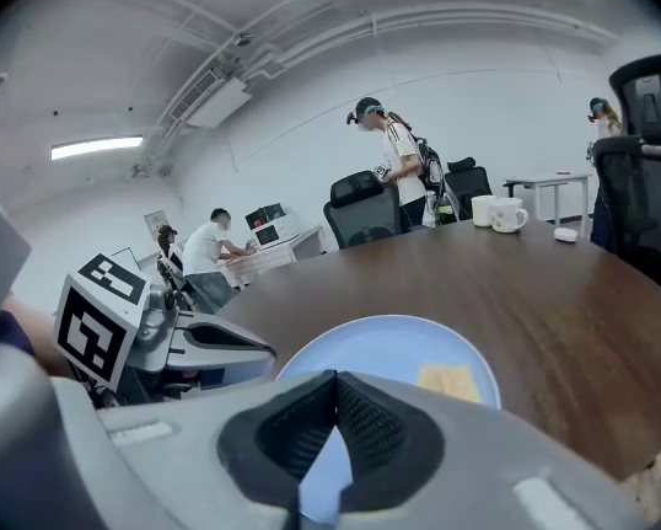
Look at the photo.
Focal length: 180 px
**Question:** Quick one: pixel x=291, y=207 nearer the lens than pixel x=284, y=277?
**Answer:** Nope

**Question:** Estimate the true distance between pixel x=284, y=277 and pixel x=236, y=214.
**Answer:** 2.97 m

**Question:** What is the depth value of pixel x=198, y=124?
**Answer:** 2.20 m

**Question:** Could you estimate how far pixel x=236, y=214 is from the camera?
**Answer:** 3.14 m

**Question:** Find the real distance, not the image one, between pixel x=417, y=221 and pixel x=291, y=207.
**Answer:** 2.04 m

**Question:** Check: pixel x=294, y=205 nearer than 1 m to camera?
**Answer:** Nope

**Question:** Is pixel x=237, y=150 less than 1.3 m away from where the picture was taken?
**Answer:** Nope

**Question:** Measure how far pixel x=294, y=205 and pixel x=237, y=150 are from each other.
**Answer:** 1.48 m

